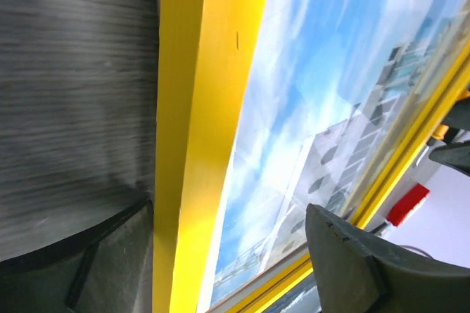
Suppose you drive the end effector forward by 46 centimeters. Would you still come up short of the yellow frame bar at pixel [451, 87]? True or false?
False.

How far is the yellow frame bar at pixel [451, 87] displaced sideways from the gripper fingers? Answer in a sentence.
With respect to the gripper tips, the lateral displacement of the yellow frame bar at pixel [451, 87] is 23.4 centimeters to the right.

